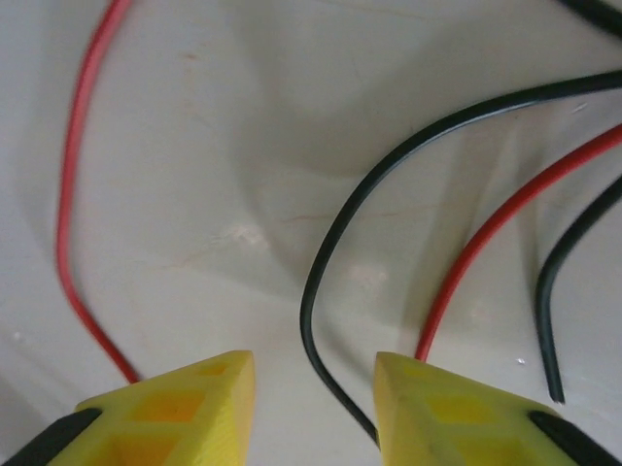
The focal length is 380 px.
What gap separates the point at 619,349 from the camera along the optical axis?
0.092 meters

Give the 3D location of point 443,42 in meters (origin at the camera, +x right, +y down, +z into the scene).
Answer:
(0.026, -0.037, 0.074)

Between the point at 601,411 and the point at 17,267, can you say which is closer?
the point at 601,411

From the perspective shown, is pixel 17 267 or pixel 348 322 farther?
pixel 17 267

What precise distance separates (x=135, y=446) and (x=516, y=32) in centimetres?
9.8

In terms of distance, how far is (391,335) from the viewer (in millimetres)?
105

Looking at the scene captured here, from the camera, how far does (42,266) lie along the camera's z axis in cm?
12.5

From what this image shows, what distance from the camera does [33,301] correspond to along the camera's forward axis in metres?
0.134

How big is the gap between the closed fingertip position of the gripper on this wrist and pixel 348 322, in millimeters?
18

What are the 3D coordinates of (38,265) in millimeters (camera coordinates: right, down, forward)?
(-90, 11, 125)

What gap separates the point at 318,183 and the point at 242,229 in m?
0.025

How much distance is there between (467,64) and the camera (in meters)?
0.074

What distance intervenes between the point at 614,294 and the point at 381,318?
0.177 ft

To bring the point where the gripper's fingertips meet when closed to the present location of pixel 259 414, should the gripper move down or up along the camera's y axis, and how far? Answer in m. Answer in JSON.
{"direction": "down", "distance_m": 0.029}

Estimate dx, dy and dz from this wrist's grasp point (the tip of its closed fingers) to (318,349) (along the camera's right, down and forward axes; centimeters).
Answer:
(0.1, 0.1, 2.0)

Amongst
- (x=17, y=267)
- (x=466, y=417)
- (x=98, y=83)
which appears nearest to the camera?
(x=466, y=417)

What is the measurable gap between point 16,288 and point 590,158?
173 millimetres

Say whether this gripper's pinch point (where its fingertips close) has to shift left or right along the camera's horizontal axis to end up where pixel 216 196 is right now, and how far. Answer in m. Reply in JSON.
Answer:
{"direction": "left", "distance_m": 0.025}

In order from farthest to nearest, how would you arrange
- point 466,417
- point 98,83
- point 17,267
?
1. point 17,267
2. point 98,83
3. point 466,417

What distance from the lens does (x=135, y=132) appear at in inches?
3.81

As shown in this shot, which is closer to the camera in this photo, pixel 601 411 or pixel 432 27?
pixel 432 27

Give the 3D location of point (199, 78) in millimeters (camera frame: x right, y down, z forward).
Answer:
(-25, -36, 87)

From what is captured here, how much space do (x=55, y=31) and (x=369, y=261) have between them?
94 mm

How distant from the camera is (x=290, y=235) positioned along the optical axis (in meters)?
0.099

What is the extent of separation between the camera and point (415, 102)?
7.9cm

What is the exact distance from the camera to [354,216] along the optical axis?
3.66 inches

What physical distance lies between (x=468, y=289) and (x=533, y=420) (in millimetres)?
37
